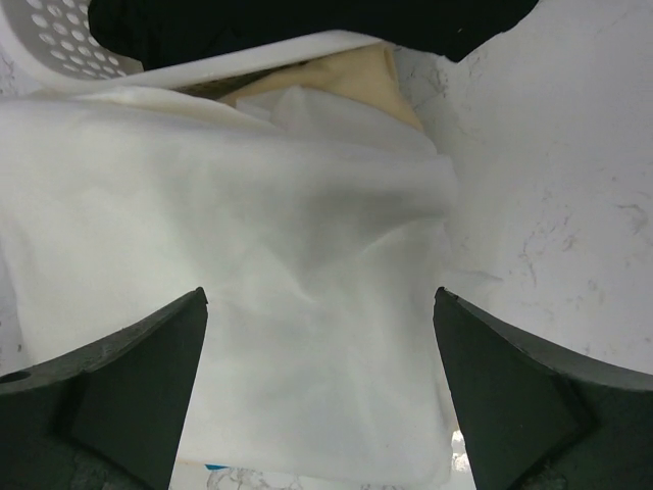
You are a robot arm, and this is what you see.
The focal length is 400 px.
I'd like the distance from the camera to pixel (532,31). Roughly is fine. About 10 inches.
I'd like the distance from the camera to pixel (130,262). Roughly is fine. About 8 inches.
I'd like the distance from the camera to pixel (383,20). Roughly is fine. About 7 inches.
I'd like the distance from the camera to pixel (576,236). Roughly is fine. About 10 inches.
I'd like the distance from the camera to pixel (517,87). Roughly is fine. About 10 inches.
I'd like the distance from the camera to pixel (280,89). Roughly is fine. About 8 inches.
